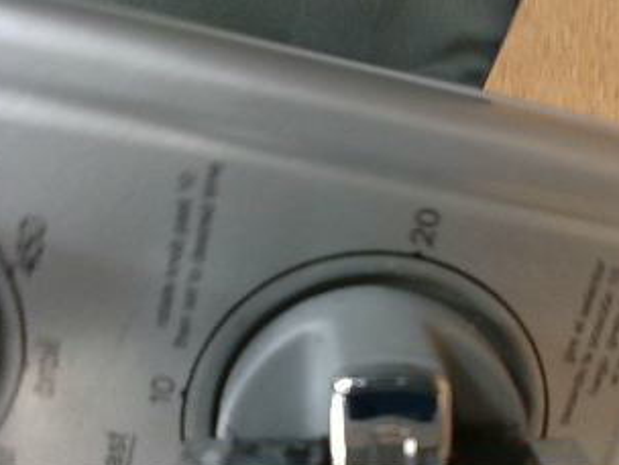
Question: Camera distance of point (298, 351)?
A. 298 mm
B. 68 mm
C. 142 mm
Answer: B.

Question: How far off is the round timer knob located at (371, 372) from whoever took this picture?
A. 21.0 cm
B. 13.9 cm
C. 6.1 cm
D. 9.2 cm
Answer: C.

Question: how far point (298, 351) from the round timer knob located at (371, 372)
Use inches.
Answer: 0.4 in

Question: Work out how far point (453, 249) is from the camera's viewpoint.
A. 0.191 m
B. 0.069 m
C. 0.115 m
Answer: B.

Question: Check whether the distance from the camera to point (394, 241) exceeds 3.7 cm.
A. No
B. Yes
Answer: B.

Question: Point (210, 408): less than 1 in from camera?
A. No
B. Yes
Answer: A.

